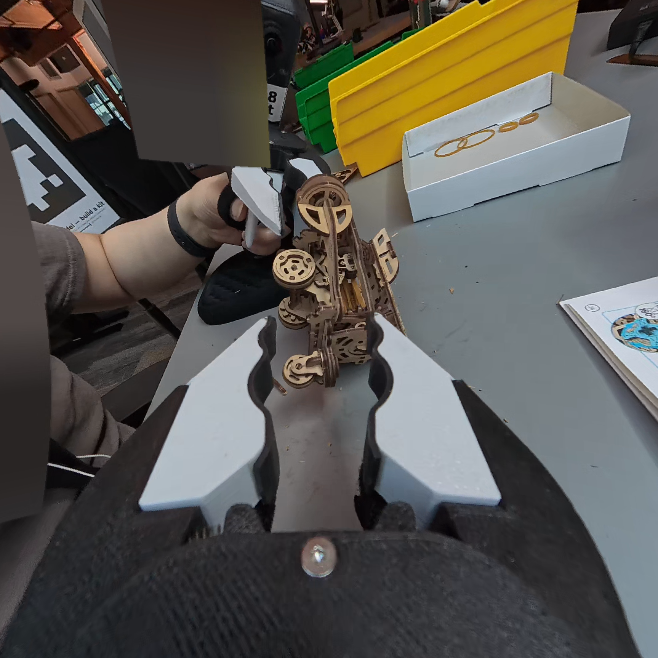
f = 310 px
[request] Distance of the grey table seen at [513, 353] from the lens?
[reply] I'd estimate 0.182 meters.
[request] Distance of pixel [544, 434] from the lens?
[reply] I'd estimate 0.146 meters.
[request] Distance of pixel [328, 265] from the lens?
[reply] I'd estimate 0.169 meters.
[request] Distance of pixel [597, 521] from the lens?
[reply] I'd estimate 0.119 meters.
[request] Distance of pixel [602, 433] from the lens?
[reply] I'd estimate 0.138 meters.
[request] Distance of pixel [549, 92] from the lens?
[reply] I'd estimate 0.376 meters.
